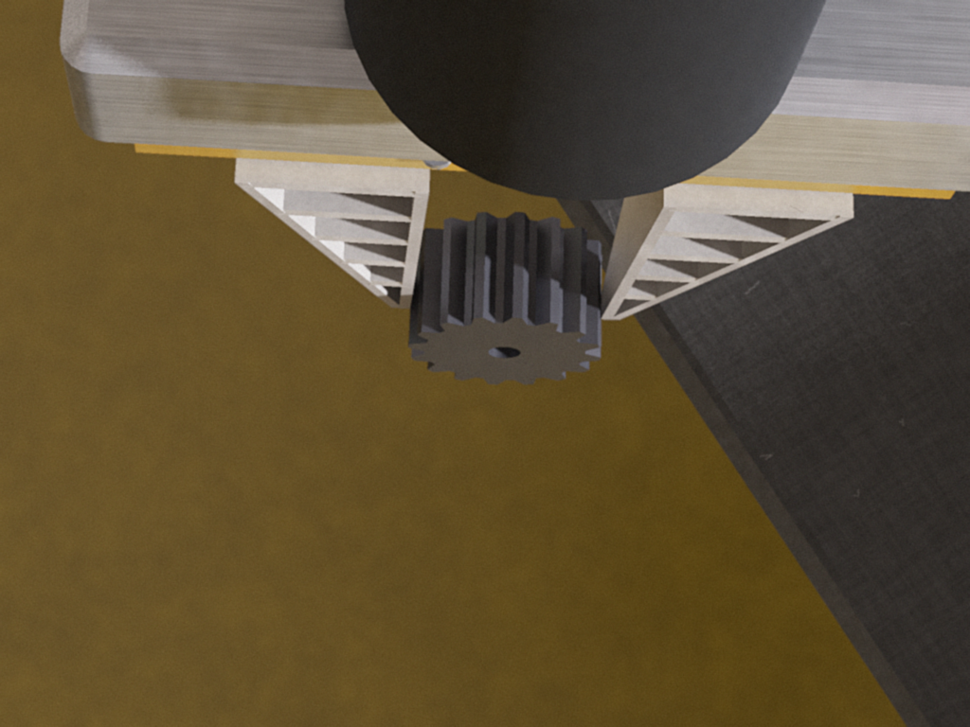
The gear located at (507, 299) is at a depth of 398 mm.
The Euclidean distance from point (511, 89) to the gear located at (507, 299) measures 131 mm.
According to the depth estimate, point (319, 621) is 1481 mm from the camera.
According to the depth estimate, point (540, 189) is 293 mm from the camera.
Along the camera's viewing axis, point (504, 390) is 1514 mm out.
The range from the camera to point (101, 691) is 1470 mm.
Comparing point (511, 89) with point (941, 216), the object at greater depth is point (941, 216).
